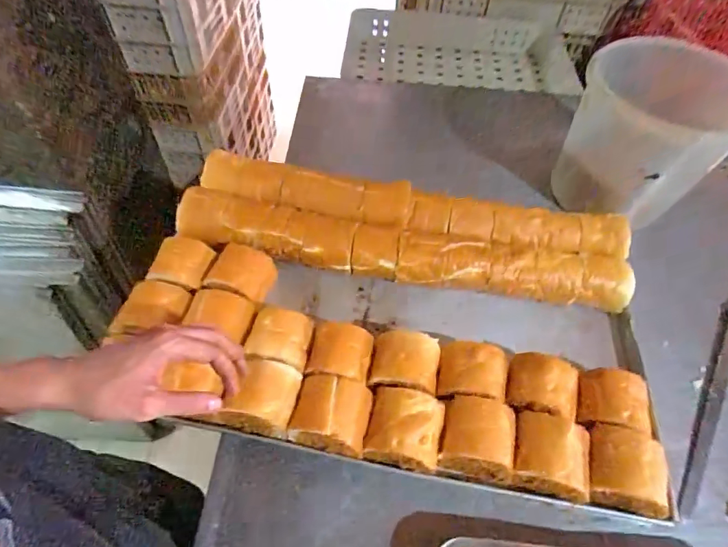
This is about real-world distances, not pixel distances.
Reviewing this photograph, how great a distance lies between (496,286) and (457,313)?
73 millimetres

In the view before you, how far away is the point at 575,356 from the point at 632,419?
0.481 ft

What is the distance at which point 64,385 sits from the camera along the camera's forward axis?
332 mm

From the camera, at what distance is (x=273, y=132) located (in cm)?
222.9

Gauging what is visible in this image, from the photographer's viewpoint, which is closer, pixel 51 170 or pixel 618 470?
pixel 618 470

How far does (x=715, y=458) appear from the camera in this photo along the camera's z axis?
21.91 inches

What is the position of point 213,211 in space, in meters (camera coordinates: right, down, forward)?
(-0.234, -0.097, 0.670)

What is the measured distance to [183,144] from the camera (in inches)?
54.31

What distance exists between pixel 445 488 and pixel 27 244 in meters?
0.92

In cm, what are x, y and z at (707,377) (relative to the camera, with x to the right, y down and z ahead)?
(49.2, 14.9, 61.7)

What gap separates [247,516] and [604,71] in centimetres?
82.6

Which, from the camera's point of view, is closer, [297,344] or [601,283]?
[297,344]

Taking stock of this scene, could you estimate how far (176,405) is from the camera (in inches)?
14.13

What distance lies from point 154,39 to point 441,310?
1.02 metres

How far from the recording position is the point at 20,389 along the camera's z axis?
0.33 m

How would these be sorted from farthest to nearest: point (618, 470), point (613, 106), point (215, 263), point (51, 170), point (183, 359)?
point (51, 170) > point (613, 106) > point (215, 263) > point (618, 470) > point (183, 359)

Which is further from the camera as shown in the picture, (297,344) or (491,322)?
(491,322)

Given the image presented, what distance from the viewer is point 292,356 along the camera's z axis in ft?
1.74

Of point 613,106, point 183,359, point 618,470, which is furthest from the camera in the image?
point 613,106

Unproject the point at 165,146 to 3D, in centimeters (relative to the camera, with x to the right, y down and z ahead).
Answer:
(-63.4, -40.6, 137.8)

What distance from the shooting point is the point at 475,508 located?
20.13 inches

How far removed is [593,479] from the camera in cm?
47.8

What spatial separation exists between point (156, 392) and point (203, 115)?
1.16 meters
